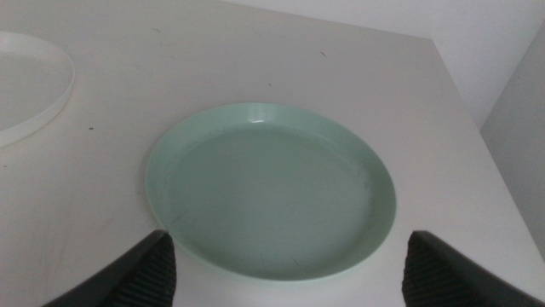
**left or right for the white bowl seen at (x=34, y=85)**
left

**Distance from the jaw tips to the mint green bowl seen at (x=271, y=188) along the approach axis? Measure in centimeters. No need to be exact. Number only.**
18

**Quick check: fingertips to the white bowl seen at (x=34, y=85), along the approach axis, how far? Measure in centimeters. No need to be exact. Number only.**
26

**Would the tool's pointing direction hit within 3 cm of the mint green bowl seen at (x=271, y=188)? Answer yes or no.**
no

